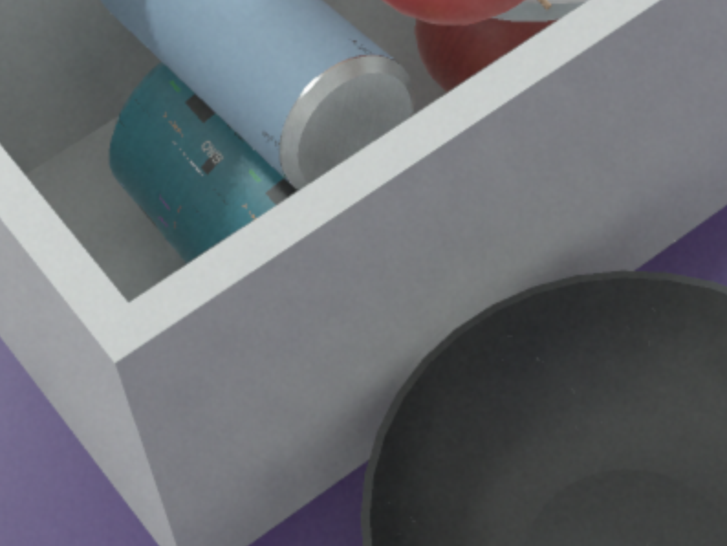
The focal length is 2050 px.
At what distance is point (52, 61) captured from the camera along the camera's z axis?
78.6 centimetres

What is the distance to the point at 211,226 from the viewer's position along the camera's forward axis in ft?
2.402

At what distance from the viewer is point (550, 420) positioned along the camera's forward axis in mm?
747

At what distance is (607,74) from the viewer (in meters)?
0.659

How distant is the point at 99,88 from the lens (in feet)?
2.684

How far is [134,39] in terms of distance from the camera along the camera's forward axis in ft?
2.655

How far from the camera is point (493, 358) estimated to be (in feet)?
2.406

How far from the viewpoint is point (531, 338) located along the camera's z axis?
0.737 metres

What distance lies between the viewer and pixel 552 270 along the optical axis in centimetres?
74.2
